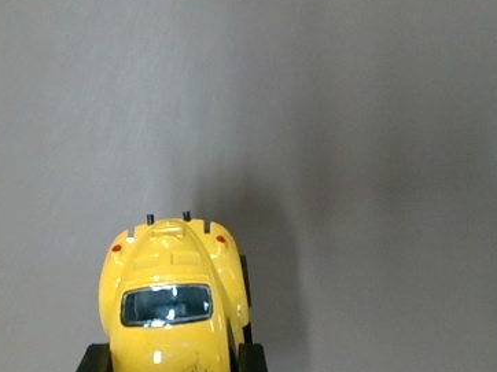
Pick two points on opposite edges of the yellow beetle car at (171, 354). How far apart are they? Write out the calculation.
True size: about 3.3 cm
Opposite edges: (111, 354), (235, 354)
Size in the image = 235 - 111 = 124 px
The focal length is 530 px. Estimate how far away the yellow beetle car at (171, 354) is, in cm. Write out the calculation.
Depth = focal length * true size / size in the image = 530 * 3.3 / 124 = 14.1 cm
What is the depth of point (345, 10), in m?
0.24
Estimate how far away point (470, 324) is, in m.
0.25
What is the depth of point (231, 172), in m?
0.25
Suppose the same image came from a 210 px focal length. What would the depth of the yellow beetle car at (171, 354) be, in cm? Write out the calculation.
Depth = focal length * true size / size in the image = 210 * 3.3 / 124 = 5.6 cm
